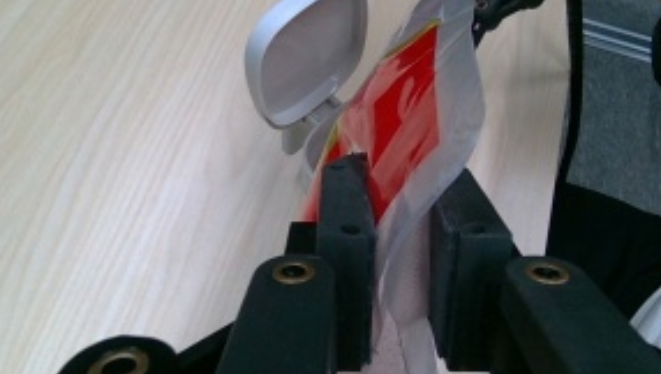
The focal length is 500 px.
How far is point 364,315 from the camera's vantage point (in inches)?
3.42

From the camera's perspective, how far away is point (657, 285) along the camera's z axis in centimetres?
41.2

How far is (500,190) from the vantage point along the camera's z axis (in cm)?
38.4

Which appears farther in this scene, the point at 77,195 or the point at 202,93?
the point at 202,93

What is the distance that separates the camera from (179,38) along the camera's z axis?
17.41 inches

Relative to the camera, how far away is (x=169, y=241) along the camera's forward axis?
36.5 cm

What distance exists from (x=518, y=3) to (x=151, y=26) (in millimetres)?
319

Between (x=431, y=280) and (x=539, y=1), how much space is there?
227 mm

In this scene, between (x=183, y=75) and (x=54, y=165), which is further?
(x=183, y=75)

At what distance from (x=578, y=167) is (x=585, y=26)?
0.41 meters

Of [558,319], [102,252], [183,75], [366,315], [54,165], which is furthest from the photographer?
[183,75]

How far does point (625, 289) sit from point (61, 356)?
43.9 centimetres

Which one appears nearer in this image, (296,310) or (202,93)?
(296,310)

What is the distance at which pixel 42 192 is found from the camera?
379 mm

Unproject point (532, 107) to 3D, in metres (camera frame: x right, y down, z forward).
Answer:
(0.172, -0.068, 0.418)

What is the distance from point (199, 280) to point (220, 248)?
0.088 feet

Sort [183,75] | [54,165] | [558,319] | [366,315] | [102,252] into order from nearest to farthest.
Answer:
[558,319] < [366,315] < [102,252] < [54,165] < [183,75]

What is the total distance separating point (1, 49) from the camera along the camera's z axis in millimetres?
434

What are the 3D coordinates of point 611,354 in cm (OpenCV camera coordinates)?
(3.4, 2.0, 5.7)

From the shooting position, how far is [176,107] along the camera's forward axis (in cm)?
41.3

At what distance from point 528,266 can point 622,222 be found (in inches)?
17.79

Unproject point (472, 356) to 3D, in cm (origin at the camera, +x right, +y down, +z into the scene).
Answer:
(2.6, 3.1, 8.8)

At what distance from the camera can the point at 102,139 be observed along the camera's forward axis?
1.307 feet
